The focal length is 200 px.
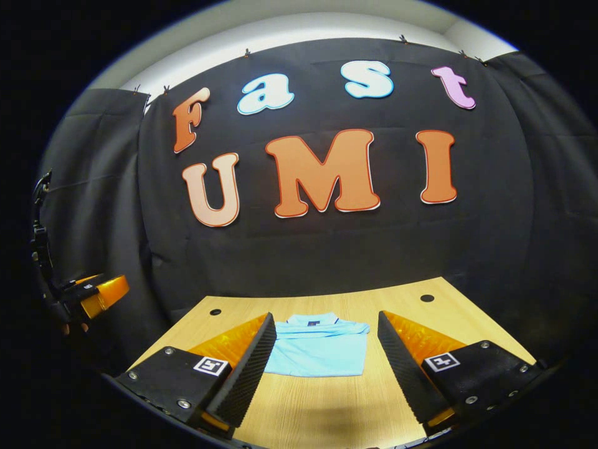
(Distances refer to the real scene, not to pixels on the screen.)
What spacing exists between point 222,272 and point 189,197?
1.204 feet

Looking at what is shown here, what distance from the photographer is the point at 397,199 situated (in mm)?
600

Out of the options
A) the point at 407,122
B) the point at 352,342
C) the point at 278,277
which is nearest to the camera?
the point at 352,342

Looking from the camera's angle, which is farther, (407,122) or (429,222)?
(429,222)

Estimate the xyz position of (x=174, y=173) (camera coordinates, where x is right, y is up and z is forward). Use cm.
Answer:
(-52.1, 24.0, 68.2)

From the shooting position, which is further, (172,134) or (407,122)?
(172,134)

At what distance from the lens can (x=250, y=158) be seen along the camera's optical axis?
63.1 centimetres

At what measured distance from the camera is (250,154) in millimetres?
628

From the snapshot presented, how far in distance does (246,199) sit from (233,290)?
445 millimetres

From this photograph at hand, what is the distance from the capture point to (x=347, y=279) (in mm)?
715

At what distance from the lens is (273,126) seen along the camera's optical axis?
59.8cm

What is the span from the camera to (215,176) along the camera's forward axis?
66.6 cm

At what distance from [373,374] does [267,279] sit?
0.549 m

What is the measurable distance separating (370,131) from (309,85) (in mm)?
296

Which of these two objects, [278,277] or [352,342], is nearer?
[352,342]

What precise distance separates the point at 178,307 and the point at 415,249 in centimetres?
103.4

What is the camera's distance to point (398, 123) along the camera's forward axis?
53.2 cm

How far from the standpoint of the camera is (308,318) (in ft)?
1.956

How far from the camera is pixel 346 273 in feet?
2.317

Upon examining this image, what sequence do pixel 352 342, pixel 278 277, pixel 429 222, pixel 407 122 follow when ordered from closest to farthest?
1. pixel 352 342
2. pixel 407 122
3. pixel 429 222
4. pixel 278 277

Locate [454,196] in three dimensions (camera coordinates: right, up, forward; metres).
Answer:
(0.563, 0.125, 0.561)

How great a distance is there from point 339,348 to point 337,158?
0.628 meters

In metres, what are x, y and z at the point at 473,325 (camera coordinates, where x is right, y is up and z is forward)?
(0.491, -0.330, 0.330)
